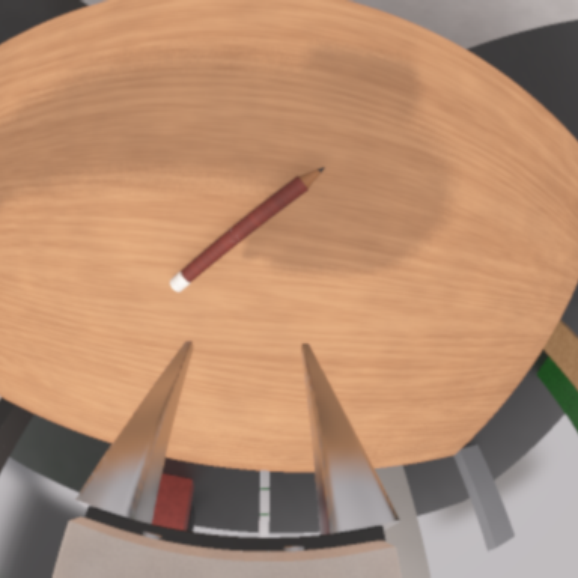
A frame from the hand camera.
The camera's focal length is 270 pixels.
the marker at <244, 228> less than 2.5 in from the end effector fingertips Nope.
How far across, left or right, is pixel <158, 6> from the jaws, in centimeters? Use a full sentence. Centering the tool tip on pixel <158, 6> calls for a sideways translation of 6.9 cm to the left.
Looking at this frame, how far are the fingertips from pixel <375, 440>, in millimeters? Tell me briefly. Straight-line range from the fingertips to pixel <375, 440>: 333 mm.
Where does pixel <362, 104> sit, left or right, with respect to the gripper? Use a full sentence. The side of the gripper that pixel <362, 104> is on is the right.
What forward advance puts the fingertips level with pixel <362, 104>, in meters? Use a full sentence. The fingertips would come level with pixel <362, 104> after a forward move of 0.089 m.
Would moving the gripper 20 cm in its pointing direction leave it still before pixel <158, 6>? Nope.
